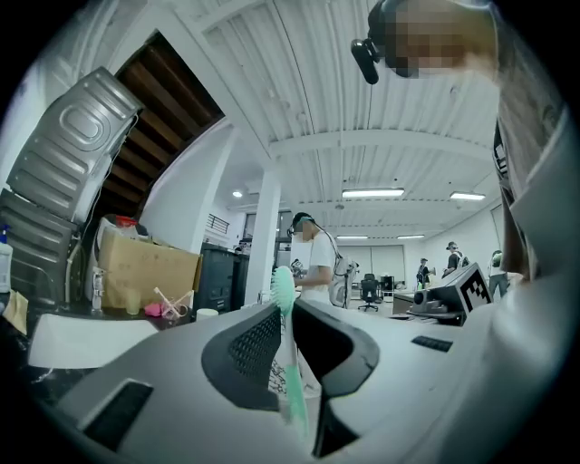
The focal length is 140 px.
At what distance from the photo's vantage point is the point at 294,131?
61.55 inches

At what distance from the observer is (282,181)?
2.20 m

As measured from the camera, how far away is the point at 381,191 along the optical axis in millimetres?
2043

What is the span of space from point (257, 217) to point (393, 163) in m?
2.34

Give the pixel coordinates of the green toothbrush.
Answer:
[292,385]

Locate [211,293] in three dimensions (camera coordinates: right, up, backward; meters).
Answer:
(-0.764, -0.594, -1.172)

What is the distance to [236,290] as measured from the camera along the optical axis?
1723 mm

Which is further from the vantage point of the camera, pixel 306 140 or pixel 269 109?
pixel 306 140

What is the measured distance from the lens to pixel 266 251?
164.2 centimetres

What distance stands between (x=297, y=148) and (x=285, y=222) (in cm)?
400.9

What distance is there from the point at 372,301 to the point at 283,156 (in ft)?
14.70

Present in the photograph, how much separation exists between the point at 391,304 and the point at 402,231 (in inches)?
106.25

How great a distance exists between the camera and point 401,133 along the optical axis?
3.999 ft

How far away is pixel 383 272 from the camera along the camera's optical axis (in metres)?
4.42

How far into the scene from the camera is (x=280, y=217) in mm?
5676

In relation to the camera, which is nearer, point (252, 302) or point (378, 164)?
point (252, 302)

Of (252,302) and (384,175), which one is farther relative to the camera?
(384,175)

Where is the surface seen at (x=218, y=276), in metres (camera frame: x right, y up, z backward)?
(-0.736, -0.461, -1.296)
